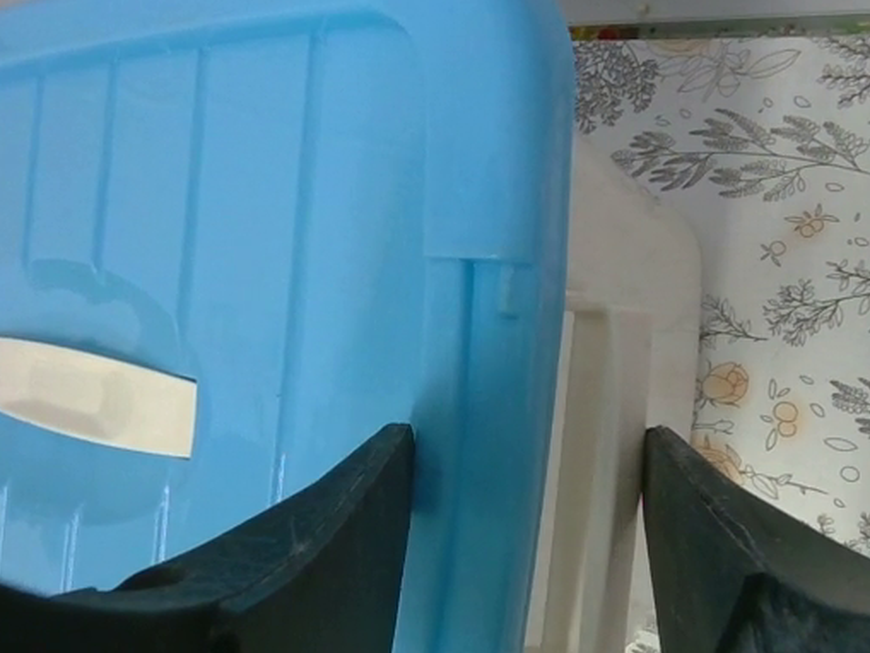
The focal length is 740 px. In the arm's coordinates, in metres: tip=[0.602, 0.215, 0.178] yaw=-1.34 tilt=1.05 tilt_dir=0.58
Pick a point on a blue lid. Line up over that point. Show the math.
Blue lid: at (228, 258)
Spot straight below the gripper: (527, 441)
Offset right in the picture ≈ -0.079 m
Offset up in the picture ≈ 0.044 m
Picture right, in the arm's axes = (cos(yaw), sin(yaw)) = (cos(-1.34), sin(-1.34)) = (0.229, -0.973)
Picture up, in the arm's axes = (-sin(yaw), cos(yaw)) = (0.973, 0.229)
Move = offset right × picture right + offset up × picture up = -0.079 × (0.229, -0.973) + 0.044 × (0.973, 0.229) = (0.025, 0.087) m
Goal = tip + move = (0.602, 0.215) + (0.025, 0.087) = (0.627, 0.302) m
Length of the move = √(0.025² + 0.087²) = 0.091 m
Lined up already (within 0.02 m)? 0.091 ≥ 0.02, so no
